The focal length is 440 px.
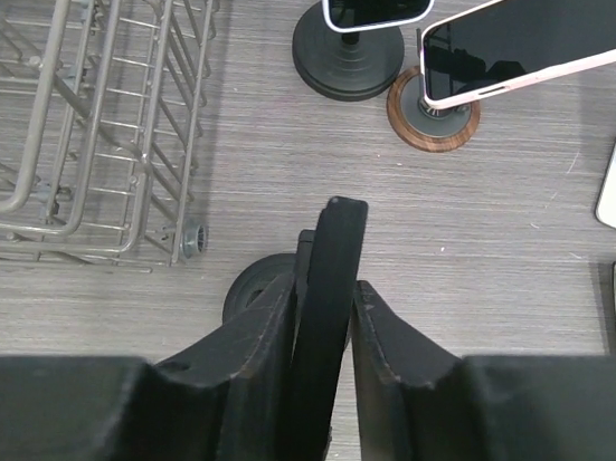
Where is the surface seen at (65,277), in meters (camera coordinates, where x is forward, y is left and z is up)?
(0.387, 0.210, -0.041)

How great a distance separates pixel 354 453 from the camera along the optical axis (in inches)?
14.24

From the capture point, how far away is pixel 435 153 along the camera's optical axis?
422 mm

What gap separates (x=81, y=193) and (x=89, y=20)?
0.303 metres

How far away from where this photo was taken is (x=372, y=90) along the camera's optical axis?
42.3cm

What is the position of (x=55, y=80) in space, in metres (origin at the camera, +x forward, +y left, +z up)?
(0.170, 0.096, 0.057)

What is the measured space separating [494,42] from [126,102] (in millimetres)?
328

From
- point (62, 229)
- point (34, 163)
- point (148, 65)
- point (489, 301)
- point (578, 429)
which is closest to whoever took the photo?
point (578, 429)

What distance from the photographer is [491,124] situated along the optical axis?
431 millimetres

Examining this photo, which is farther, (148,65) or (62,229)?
(148,65)

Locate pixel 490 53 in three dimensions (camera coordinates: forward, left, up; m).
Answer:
(0.327, -0.139, 0.135)

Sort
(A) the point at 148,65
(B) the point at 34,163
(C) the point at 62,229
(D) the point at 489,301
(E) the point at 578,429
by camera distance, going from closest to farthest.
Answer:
(E) the point at 578,429, (B) the point at 34,163, (C) the point at 62,229, (D) the point at 489,301, (A) the point at 148,65

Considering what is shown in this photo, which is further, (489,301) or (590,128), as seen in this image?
(590,128)

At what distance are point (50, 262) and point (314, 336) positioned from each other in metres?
0.352

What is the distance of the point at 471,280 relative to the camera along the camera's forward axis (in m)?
0.396

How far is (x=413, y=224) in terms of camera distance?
406 mm

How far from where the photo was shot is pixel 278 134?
422 millimetres

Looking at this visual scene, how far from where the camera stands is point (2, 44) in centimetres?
42.8

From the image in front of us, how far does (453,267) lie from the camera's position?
0.398 meters

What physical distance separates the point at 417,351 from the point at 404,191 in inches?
13.47

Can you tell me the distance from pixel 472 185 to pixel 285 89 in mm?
204

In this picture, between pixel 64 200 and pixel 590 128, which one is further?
pixel 590 128

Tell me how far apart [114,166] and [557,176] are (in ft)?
1.390
